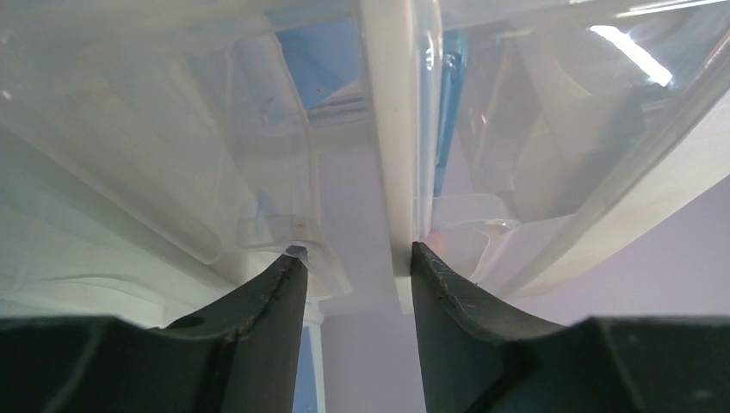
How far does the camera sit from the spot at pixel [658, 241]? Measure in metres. 0.641 m
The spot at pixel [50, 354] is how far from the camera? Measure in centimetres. 3.3 cm
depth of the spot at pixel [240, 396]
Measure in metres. 0.067 m
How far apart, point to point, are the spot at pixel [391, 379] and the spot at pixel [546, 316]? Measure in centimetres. 27.9 cm
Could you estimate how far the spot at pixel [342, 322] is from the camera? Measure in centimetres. 63.6 cm
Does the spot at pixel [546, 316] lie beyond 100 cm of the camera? no
